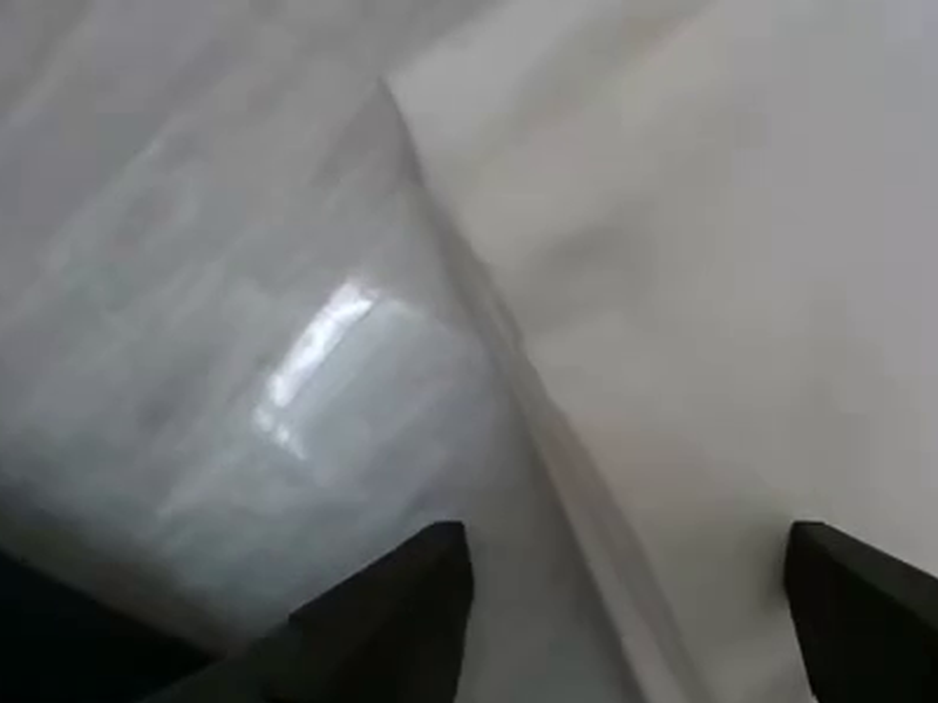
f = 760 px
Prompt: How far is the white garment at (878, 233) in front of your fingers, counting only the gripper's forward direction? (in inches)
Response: 1.0 inches

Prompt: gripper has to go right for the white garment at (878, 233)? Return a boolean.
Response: true

